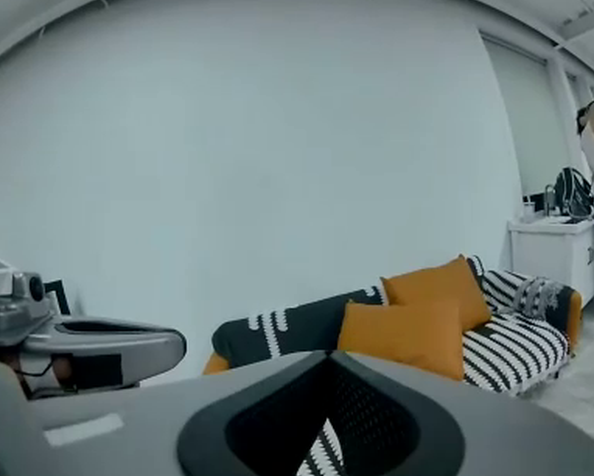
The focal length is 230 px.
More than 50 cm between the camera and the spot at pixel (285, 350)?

yep

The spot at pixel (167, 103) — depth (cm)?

approx. 106.3 cm

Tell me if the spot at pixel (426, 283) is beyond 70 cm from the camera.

yep

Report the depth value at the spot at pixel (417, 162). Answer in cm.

approx. 120.2 cm

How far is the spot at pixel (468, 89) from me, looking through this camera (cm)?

approx. 122.0 cm

